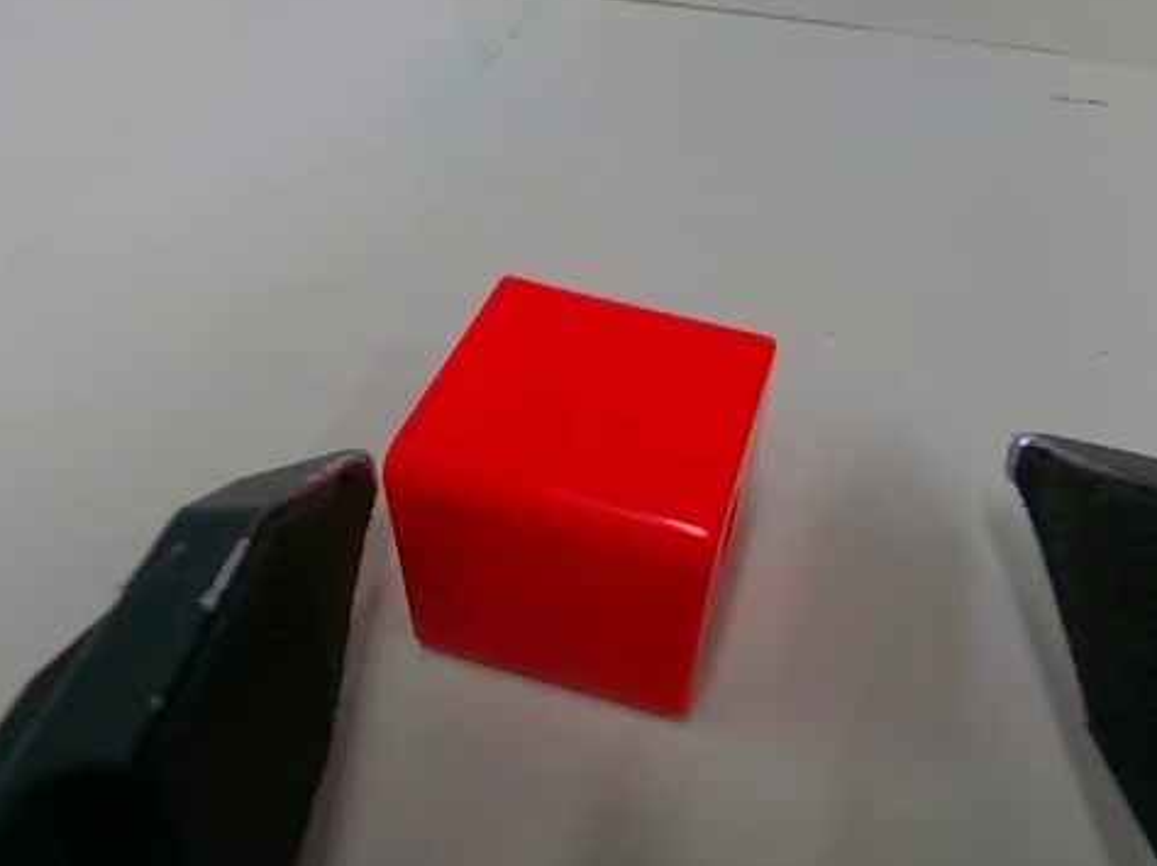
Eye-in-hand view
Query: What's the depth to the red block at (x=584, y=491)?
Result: about 83 millimetres
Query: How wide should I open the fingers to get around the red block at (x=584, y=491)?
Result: about 31 millimetres
